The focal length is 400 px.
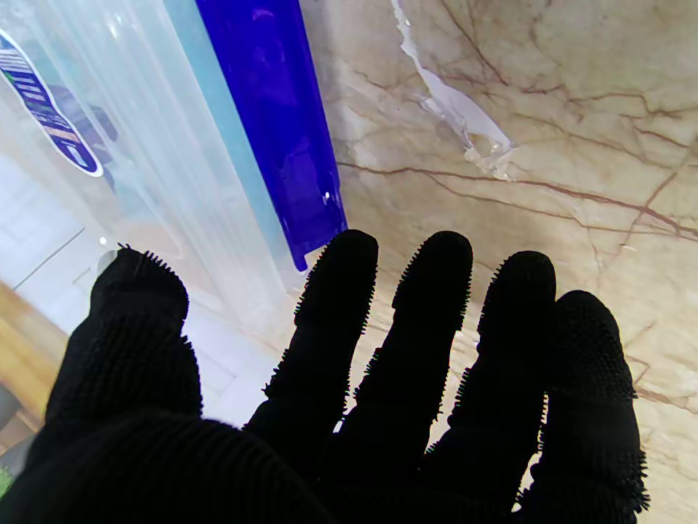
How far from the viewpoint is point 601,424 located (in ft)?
0.296

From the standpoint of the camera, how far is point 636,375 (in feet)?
0.532

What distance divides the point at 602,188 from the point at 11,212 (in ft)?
2.271

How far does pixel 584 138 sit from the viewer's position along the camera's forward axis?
11.6cm

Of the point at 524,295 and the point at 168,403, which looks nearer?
the point at 168,403

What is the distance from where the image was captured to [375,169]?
6.77 inches

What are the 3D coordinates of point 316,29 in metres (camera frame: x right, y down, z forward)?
(-0.012, -0.082, 0.144)

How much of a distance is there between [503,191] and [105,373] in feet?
0.429

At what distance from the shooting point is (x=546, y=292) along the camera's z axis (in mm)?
109

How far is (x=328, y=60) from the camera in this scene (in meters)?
0.149

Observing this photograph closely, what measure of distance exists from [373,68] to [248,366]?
0.404 meters

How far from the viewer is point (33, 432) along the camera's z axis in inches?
16.19

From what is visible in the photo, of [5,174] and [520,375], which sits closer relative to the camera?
[520,375]

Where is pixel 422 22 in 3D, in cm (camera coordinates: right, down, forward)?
(2.2, -7.1, 12.1)

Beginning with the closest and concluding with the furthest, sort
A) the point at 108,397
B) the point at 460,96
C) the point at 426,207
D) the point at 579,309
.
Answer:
the point at 108,397 → the point at 579,309 → the point at 460,96 → the point at 426,207

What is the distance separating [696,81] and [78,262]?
0.617m

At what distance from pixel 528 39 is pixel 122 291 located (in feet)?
0.400

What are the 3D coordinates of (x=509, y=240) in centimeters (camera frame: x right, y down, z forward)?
(6.3, -0.8, 15.5)

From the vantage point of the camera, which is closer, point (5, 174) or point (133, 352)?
point (133, 352)

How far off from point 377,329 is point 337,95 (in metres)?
0.158

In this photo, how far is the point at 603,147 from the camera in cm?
11.4

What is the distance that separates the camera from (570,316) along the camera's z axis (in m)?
0.100

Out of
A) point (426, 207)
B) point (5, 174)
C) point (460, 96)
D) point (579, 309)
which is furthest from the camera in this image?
point (5, 174)
